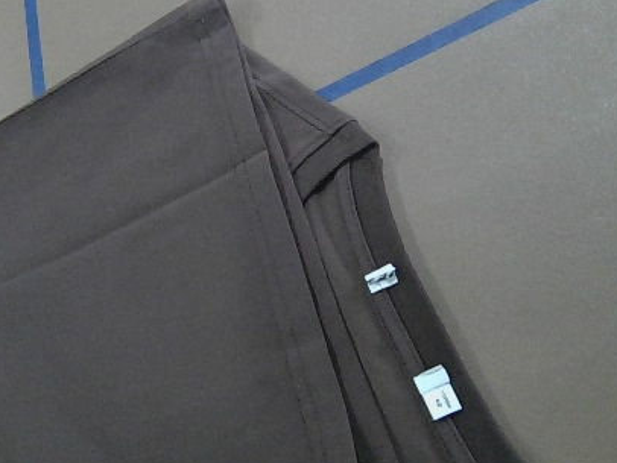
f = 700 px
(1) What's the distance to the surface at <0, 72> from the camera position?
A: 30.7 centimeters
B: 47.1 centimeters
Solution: B
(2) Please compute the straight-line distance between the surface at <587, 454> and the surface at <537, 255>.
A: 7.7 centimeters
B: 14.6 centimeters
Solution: A
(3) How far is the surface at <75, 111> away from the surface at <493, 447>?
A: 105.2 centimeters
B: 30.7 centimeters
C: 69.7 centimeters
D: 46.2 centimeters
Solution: B
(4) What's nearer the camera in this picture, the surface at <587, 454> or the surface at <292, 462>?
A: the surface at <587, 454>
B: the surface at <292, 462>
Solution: A
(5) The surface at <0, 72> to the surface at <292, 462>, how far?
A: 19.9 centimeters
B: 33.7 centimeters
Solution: B
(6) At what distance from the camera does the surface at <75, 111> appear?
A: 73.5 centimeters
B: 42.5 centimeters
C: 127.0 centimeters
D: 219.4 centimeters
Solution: B
